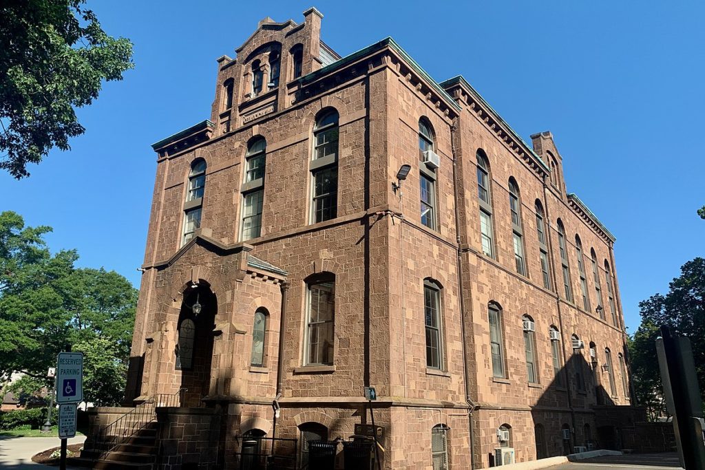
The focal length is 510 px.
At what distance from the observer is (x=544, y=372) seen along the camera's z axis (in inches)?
855

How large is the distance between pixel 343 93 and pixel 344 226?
5039mm

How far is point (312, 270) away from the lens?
15914 mm

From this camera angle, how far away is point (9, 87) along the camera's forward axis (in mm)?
16156

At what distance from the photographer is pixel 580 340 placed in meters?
26.3

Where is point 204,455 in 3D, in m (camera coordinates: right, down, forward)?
(-3.84, 5.72, 13.35)

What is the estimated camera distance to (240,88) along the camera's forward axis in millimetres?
21500

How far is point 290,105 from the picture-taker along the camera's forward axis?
19281 mm

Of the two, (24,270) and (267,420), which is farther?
(24,270)

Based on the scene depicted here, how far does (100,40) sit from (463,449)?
1883 cm

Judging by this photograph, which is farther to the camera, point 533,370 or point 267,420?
point 533,370

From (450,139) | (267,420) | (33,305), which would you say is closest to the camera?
(267,420)

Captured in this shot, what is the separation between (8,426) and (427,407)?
36169 mm

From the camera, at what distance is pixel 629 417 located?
25.8 meters

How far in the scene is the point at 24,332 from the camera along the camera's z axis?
33.5 m

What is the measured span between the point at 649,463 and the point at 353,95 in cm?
1687

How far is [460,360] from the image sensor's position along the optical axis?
54.5 feet

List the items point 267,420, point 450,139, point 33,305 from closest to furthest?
1. point 267,420
2. point 450,139
3. point 33,305

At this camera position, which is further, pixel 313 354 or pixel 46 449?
pixel 46 449

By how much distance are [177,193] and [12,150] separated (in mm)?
6149

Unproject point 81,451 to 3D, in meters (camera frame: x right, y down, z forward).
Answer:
(-7.95, 6.36, 15.08)

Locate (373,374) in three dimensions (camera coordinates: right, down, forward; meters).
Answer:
(0.55, 3.65, 13.50)

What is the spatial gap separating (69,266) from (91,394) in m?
10.2
